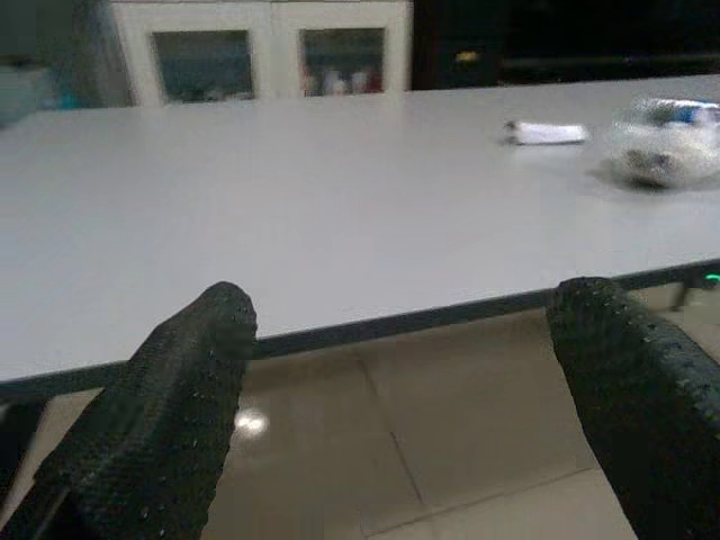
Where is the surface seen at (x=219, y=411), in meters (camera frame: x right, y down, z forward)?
(-0.024, 0.025, 0.079)

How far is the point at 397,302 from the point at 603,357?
0.205 m

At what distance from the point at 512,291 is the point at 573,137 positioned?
0.389 m

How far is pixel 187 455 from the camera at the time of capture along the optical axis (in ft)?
0.221

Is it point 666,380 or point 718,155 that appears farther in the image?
point 718,155

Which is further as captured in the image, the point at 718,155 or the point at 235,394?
the point at 718,155

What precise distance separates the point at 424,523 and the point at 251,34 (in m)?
1.159

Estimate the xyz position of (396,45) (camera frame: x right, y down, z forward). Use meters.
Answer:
(0.101, -0.611, 1.237)

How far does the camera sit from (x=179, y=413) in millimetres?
65

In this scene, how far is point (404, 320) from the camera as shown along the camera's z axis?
10.82 inches

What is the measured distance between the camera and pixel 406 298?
28.8cm

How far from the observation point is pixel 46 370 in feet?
0.777

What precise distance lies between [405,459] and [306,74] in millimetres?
1004

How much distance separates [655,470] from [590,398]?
19 millimetres

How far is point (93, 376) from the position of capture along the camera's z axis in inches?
9.59

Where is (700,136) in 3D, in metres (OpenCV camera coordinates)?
(0.338, -0.132, 0.448)

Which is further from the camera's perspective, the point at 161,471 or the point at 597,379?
the point at 597,379

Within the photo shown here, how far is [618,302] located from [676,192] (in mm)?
457

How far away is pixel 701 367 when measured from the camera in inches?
2.57

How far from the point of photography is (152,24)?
1.040 meters

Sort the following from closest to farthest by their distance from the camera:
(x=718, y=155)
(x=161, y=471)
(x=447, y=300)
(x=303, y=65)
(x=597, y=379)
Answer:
(x=161, y=471), (x=597, y=379), (x=447, y=300), (x=718, y=155), (x=303, y=65)

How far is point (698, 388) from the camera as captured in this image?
6.2 cm

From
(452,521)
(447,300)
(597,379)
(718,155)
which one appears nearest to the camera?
(597,379)
